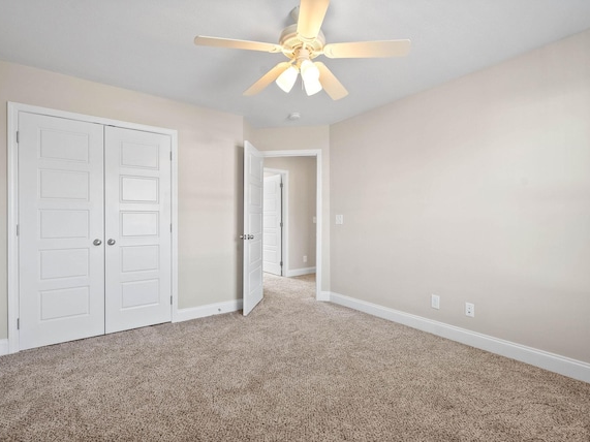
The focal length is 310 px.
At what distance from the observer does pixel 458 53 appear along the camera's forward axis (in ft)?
7.74

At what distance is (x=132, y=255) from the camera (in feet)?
10.4

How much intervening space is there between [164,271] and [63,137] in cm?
156

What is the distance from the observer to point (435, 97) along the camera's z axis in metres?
2.98

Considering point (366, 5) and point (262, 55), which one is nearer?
point (366, 5)

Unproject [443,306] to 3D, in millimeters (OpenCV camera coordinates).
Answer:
(1438, 823, 2934)

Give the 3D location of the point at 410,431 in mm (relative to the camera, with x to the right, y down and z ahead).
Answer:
(608, 1104, 1598)

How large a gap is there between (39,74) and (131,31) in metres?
1.22

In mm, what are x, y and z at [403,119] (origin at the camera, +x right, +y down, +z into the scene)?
(1173, -1099, 3289)

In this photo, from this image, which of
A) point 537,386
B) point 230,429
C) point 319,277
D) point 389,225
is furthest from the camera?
point 319,277

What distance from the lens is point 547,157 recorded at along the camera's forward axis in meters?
2.26

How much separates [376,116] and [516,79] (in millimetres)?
1417

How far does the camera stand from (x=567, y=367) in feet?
7.09

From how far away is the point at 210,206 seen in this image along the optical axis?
12.0ft

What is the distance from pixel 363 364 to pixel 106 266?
100 inches

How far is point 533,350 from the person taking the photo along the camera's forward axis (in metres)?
2.33

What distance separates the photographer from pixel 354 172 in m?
3.87

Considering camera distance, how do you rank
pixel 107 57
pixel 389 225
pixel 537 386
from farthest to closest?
pixel 389 225 → pixel 107 57 → pixel 537 386

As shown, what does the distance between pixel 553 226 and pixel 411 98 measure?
178 cm

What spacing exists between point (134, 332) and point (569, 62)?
4315 mm

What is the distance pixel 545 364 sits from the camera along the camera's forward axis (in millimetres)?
2263

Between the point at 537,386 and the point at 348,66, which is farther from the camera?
the point at 348,66

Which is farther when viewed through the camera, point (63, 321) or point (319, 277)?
point (319, 277)
